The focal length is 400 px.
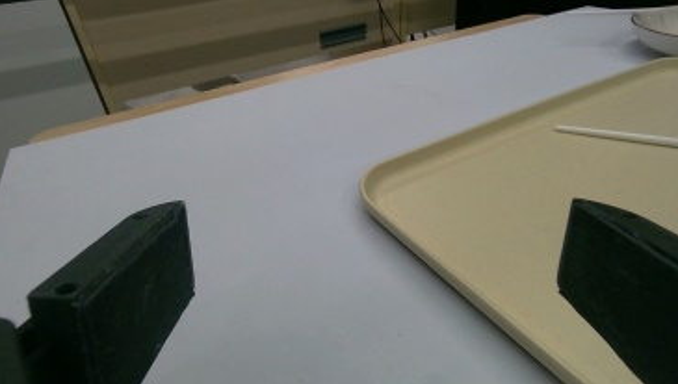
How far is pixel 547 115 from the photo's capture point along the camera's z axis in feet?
1.060

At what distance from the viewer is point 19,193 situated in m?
0.282

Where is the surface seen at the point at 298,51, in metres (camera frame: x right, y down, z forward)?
(-0.150, -0.516, 1.469)

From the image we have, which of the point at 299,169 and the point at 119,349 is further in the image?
the point at 299,169

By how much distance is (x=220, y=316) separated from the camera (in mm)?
183

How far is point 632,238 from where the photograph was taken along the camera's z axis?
7.7 cm

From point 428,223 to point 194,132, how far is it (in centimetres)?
22.8

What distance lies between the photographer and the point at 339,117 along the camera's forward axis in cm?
35.5

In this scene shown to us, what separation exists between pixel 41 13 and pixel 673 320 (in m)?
1.341

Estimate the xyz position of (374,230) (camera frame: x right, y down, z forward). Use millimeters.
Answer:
(20, 22, 226)

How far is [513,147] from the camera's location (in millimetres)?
287

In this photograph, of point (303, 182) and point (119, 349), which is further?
point (303, 182)

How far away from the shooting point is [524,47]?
49.3 centimetres

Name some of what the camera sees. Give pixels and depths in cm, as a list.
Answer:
- tray (456, 240): 21.1 cm

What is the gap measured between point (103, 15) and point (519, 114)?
48.79 inches

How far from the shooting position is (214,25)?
128.9cm

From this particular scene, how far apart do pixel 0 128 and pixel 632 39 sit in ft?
4.618

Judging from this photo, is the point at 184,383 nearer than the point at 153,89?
Yes
